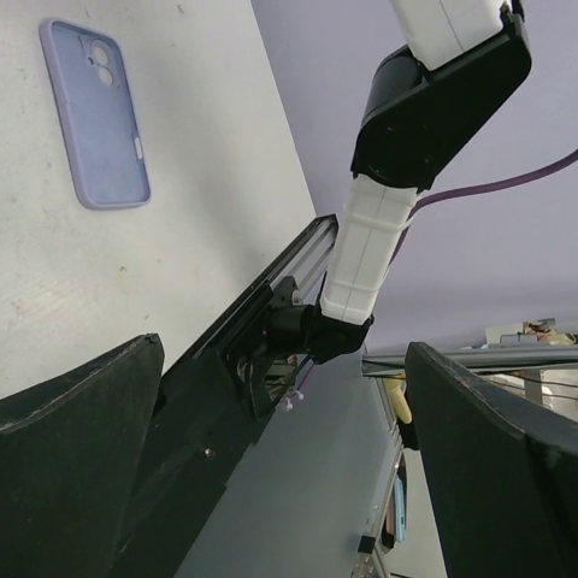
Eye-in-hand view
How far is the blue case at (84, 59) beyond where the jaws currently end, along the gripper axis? The along-axis distance from the fingertips to the blue case at (84, 59) works out to 12.7 inches.
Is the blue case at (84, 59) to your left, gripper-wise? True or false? True.
